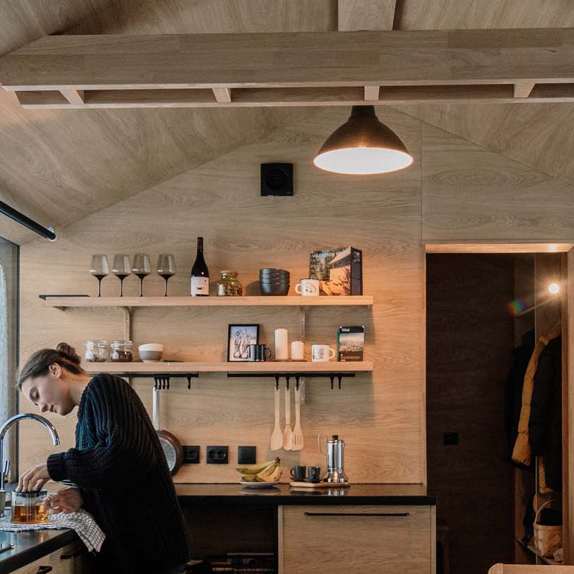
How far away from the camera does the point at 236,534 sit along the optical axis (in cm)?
429

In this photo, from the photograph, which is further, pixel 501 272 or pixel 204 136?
pixel 501 272

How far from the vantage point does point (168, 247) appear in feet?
14.8

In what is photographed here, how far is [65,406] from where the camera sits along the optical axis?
307 cm

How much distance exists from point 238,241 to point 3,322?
1.19 meters

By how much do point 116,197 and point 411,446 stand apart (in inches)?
72.1

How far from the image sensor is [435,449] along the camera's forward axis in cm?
664

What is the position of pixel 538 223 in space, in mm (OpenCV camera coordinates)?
(1167, -281, 4575)

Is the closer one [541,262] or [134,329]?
[134,329]

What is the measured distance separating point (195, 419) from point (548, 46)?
2378mm

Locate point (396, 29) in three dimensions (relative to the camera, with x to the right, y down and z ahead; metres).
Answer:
(0.40, -0.95, 3.69)

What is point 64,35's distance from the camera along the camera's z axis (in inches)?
111

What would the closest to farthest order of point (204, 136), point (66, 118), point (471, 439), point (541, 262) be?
point (66, 118), point (204, 136), point (541, 262), point (471, 439)

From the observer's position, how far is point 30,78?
2755 millimetres

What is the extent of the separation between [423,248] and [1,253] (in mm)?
2003

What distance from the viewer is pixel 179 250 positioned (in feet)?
14.9

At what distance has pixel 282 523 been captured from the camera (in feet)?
12.2

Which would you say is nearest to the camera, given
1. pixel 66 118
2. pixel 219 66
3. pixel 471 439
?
pixel 219 66

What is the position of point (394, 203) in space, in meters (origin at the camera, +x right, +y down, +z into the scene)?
(0.50, -0.38, 4.58)

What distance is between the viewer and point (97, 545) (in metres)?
2.77

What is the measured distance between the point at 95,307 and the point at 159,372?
17.8 inches

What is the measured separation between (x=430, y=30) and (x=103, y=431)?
162 cm

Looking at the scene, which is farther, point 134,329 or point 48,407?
point 134,329
